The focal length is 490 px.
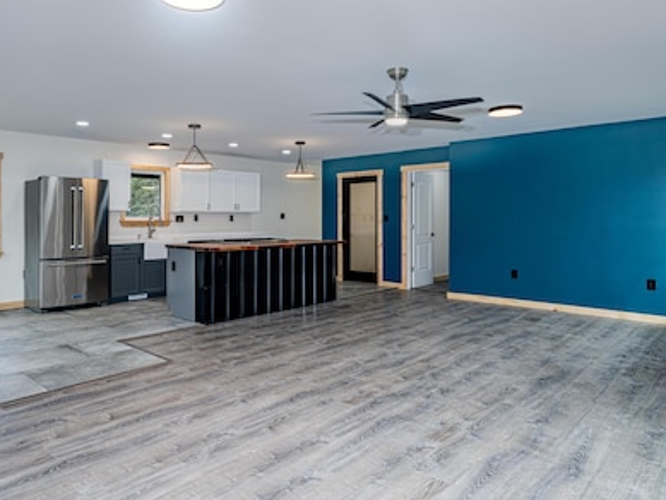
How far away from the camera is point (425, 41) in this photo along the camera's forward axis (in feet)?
10.9

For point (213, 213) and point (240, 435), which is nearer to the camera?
point (240, 435)

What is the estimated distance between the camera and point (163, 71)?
3.74 m

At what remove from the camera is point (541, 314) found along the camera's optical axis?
22.3 feet

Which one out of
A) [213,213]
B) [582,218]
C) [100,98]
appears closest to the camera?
[100,98]

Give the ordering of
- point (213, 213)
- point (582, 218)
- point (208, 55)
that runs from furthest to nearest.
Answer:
point (213, 213) > point (582, 218) > point (208, 55)

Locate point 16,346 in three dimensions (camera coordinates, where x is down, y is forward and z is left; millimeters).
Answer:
(957, 4532, 3150)

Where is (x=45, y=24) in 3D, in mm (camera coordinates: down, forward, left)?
(-1403, 2763, 1795)

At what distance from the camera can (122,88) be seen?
13.8 feet

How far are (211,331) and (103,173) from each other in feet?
11.3

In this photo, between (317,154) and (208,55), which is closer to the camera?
(208,55)

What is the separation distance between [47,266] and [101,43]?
13.5ft

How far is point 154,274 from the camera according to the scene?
7537 millimetres

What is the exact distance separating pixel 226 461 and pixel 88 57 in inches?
117

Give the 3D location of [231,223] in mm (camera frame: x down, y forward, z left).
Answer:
(-536, 9359, 2030)

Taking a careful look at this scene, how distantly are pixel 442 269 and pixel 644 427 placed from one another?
7129 millimetres

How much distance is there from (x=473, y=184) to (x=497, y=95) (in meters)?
2.93

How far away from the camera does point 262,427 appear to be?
3008 mm

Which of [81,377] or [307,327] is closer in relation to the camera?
[81,377]

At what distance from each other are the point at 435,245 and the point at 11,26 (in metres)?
8.60

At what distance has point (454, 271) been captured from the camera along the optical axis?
791 centimetres

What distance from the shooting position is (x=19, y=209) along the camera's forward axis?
6387 mm

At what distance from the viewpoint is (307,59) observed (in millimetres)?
3584
